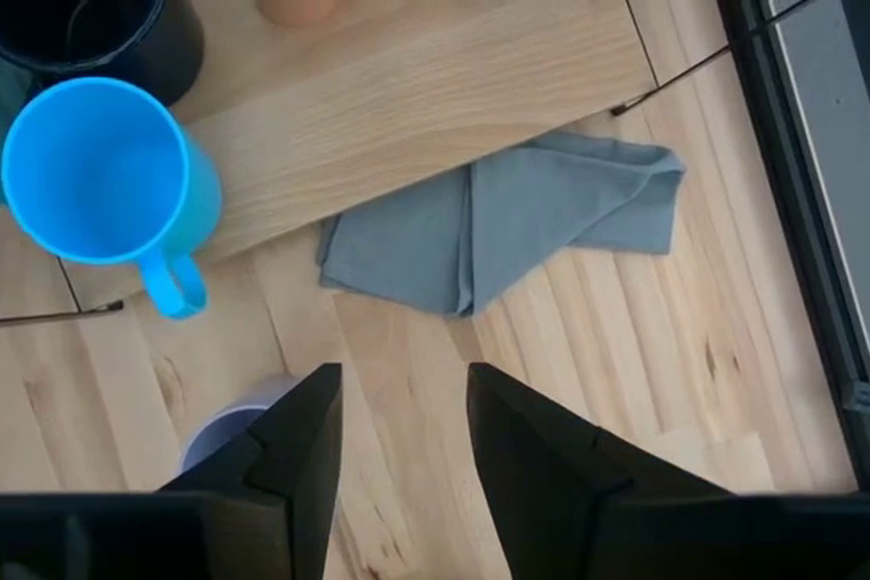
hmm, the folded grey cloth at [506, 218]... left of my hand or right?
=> Right.
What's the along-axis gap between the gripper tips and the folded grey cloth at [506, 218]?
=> 272 millimeters.
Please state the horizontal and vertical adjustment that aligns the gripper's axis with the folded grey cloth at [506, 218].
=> 90 millimeters to the right and 25 millimeters down.
